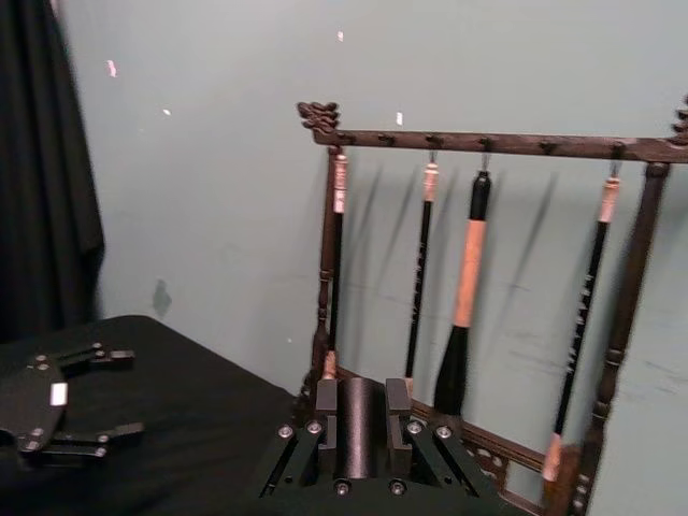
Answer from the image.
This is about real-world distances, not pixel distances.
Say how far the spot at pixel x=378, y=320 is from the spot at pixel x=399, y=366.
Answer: Around 5.4 centimetres, point to point.
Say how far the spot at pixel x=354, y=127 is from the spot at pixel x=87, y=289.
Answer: Around 82.3 centimetres, point to point.
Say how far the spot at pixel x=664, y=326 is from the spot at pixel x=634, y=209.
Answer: Around 8.7 centimetres, point to point.
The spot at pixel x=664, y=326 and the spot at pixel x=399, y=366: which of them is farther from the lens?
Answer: The spot at pixel x=399, y=366 is deeper.
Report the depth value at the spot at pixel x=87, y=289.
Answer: It's roughly 97.2 centimetres from the lens.
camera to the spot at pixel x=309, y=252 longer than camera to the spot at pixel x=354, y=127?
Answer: Yes.
